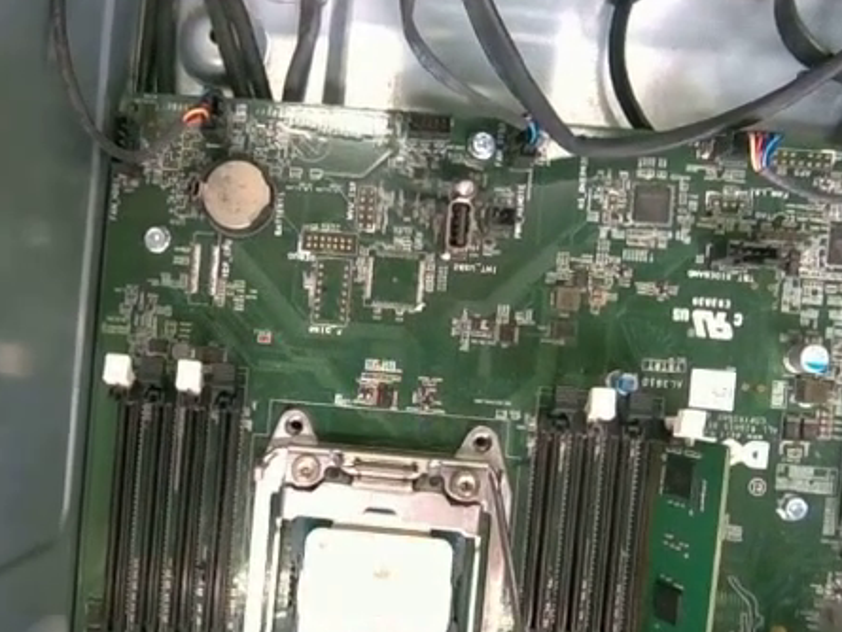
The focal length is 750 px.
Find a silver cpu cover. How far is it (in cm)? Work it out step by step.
Pixel: (373, 542)
Edge pixels: (247, 569), (502, 590)
Span in the image = √((502 − 247)² + (590 − 569)²) = 256 px
Actual span ≈ 7.6 cm
Depth = focal length × actual span / span in the image = 750 × 7.6 / 256 = 22.3 cm
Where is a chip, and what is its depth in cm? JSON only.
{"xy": [651, 197], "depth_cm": 22.1}
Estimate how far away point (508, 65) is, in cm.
17.7
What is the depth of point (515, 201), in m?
0.223
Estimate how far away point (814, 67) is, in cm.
20.4
